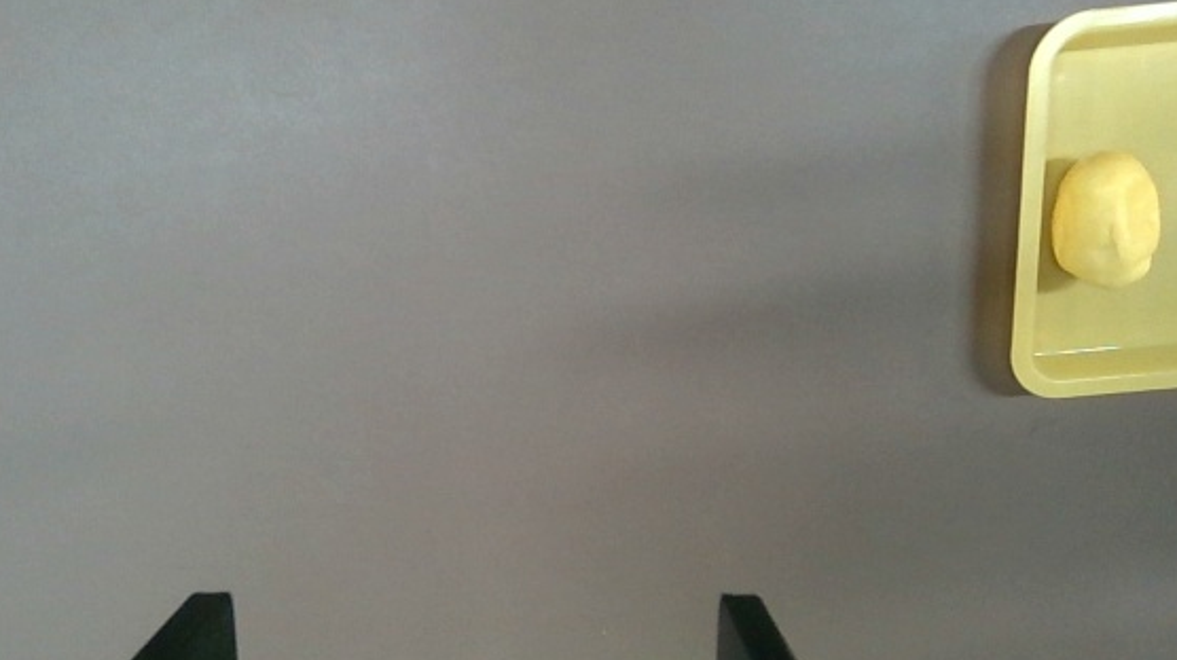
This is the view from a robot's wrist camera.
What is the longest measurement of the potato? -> 0.088 m.
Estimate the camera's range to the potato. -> 0.530 m.
